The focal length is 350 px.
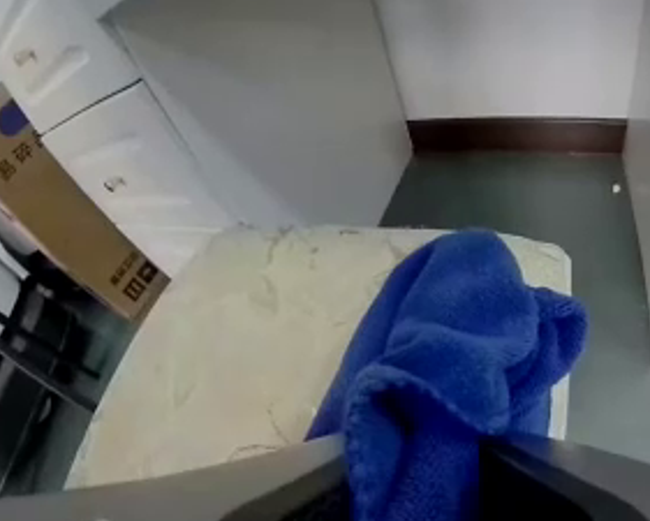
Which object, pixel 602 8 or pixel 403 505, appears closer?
pixel 403 505

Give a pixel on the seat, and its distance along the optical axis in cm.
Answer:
(223, 343), 18.5 cm

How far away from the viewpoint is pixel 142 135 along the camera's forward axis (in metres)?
0.43

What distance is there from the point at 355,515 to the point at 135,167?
544 mm

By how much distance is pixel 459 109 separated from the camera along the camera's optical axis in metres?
0.82

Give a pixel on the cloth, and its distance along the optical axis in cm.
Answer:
[456, 343], 9.1 cm

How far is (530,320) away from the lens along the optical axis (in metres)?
0.10

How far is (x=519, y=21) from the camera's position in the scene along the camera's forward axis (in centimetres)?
57.7

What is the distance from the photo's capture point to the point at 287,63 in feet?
1.74

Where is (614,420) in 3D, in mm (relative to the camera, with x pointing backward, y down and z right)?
(-378, 253, 412)

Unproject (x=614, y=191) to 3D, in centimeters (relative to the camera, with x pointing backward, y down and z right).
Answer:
(-60.1, -16.1, 64.1)

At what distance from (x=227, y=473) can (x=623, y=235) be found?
2.534 feet

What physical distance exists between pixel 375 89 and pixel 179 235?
1.725ft

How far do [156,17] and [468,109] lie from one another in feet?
2.41

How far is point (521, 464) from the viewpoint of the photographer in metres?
0.07

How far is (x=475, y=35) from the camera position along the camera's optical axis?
0.65 m

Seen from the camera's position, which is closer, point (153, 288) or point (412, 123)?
point (412, 123)

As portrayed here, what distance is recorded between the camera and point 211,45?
41.3 centimetres
